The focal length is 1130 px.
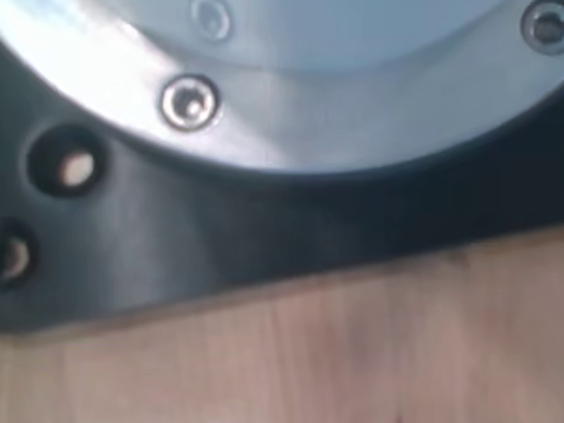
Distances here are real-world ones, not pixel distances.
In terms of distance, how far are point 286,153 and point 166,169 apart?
19 mm

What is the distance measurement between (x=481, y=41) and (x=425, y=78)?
0.033 feet

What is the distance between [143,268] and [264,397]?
0.027 meters

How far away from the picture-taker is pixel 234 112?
16.1 cm

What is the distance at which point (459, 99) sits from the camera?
0.155 m

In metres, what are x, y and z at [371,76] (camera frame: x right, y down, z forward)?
(0.011, -0.017, 0.140)

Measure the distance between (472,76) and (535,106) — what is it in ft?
0.046

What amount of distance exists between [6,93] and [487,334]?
0.084 metres

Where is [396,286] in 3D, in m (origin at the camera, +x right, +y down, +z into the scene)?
(0.018, 0.012, 0.174)

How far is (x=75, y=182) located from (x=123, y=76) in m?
0.025

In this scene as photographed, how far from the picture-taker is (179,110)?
0.164 metres

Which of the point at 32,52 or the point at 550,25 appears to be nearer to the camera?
the point at 550,25

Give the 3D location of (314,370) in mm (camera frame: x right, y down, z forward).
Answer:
(5, 24, 174)

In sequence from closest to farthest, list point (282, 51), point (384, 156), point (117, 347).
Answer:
1. point (282, 51)
2. point (384, 156)
3. point (117, 347)

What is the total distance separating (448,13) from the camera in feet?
0.403

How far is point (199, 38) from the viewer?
13.1 cm

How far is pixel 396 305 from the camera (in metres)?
0.174

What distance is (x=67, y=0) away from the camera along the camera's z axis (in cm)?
16.9

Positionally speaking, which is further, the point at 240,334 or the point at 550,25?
the point at 240,334

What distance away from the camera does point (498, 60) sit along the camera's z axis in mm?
146

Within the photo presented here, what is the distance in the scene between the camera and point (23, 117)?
0.598ft

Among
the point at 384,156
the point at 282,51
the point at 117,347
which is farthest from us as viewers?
the point at 117,347

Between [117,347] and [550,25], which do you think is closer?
[550,25]
